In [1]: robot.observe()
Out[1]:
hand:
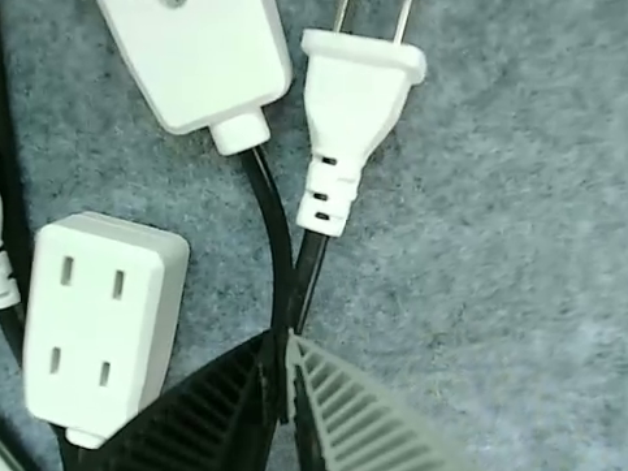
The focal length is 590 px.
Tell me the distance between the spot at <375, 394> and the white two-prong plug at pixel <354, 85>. 0.059 m.
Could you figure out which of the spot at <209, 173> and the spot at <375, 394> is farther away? The spot at <209, 173>.
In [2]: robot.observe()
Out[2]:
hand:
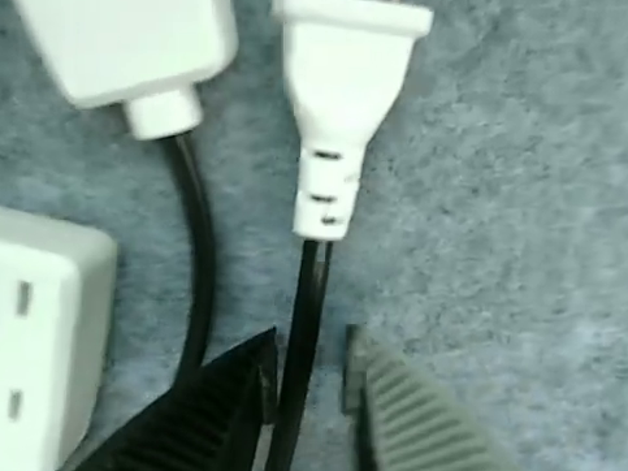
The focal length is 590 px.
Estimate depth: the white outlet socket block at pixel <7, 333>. 0.101 m.
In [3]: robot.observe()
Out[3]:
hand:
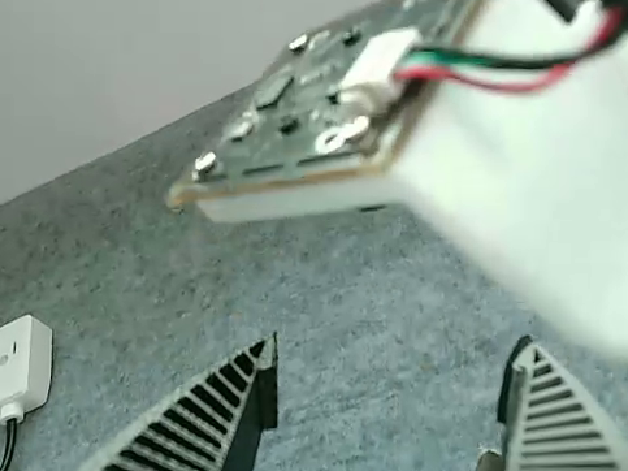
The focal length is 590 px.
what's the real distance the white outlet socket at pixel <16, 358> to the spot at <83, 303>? 0.047 m.
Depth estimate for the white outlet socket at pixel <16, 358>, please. 0.293 m.
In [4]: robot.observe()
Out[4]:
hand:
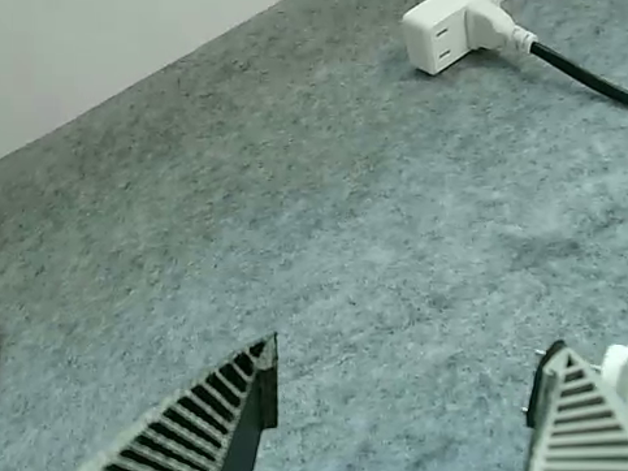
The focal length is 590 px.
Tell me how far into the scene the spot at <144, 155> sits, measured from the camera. 0.447 m.
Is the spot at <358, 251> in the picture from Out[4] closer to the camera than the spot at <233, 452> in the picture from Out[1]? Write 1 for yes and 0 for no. 0
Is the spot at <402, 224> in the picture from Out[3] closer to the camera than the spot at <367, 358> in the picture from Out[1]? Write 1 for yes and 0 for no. 0
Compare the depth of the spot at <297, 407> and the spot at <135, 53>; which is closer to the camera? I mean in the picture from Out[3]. The spot at <297, 407>.
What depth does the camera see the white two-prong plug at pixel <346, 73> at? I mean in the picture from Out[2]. 0.092 m.
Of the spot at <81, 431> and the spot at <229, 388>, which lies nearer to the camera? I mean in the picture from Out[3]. The spot at <229, 388>.
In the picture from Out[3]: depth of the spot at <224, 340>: 0.269 m.
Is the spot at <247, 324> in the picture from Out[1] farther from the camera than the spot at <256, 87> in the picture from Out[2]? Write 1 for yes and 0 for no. 1
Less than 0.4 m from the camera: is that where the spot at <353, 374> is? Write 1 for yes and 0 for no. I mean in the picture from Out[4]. 1
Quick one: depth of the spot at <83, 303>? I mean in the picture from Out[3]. 0.328 m.
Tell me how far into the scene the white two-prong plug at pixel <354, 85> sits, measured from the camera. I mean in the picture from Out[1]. 0.116 m.
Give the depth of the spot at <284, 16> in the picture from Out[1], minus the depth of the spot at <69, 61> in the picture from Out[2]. 0.033 m.
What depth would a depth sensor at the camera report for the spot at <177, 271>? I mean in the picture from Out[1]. 0.132 m.
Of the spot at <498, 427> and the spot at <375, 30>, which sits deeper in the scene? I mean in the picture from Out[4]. The spot at <375, 30>.
